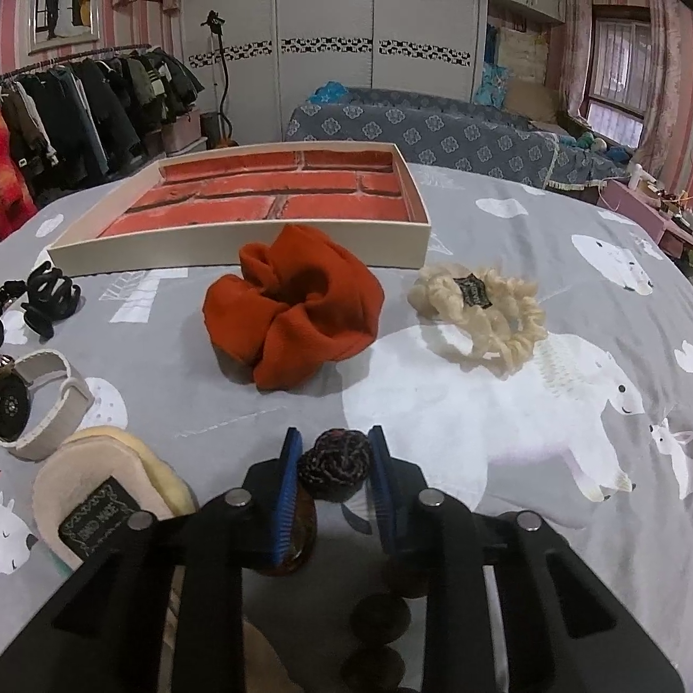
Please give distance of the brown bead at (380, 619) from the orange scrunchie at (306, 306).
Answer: about 11.8cm
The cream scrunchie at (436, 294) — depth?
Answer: about 15.5cm
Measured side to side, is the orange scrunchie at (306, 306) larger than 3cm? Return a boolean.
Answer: true
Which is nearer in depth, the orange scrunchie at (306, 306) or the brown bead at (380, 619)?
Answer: the brown bead
